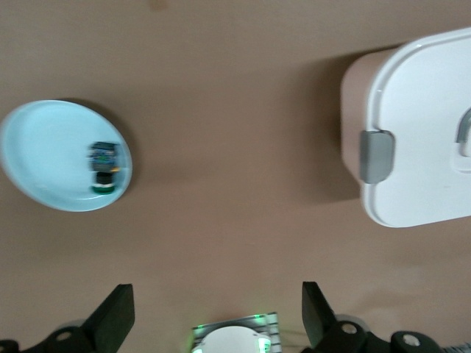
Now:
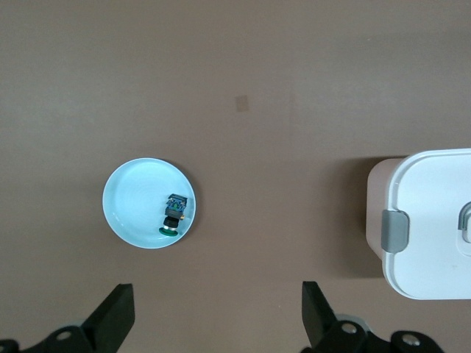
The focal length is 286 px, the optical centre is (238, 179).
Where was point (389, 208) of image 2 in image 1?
[369, 128]
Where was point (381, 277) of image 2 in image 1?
[360, 197]
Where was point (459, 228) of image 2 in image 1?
[457, 141]
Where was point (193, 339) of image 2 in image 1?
[166, 287]
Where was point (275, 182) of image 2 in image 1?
[224, 106]
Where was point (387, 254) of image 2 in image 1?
[366, 185]
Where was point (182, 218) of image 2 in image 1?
[116, 171]
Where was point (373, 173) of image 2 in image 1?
[349, 77]
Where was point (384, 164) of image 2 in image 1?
[363, 62]
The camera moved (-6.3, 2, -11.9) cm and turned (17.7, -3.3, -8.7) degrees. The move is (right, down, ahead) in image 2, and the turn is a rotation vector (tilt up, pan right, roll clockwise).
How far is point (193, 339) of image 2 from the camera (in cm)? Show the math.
In image 1: (166, 287)
Lens distortion: small
With the camera's turn undone = (166, 287) rotated by (-17.7, 3.3, 8.7) degrees = (146, 388)
Parallax in y = 388 - 339 = 49 px
Pixels from centre = 388 - 179 = 209 px
Depth = (focal length · move down - pixels from centre · move ahead) / parallax = (286 · 2 - 209 · (-11.9)) / 49 = (572 - (-2487.1)) / 49 = 3059.1 / 49 = 62.4 cm
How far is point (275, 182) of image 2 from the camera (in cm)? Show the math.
In image 1: (224, 106)
Lens distortion: small
With the camera's turn undone = (224, 106) rotated by (-17.7, 3.3, 8.7) degrees = (245, 196)
Parallax in x = 245 - 275 = -30 px
Pixels from centre = 245 - 238 = 7 px
Depth = (focal length · move right - pixels from centre · move ahead) / parallax = (286 · (-6.3) - 7 · (-11.9)) / (-30) = (-1801.8 - (-83.3)) / (-30) = -1718.5 / (-30) = 57.3 cm
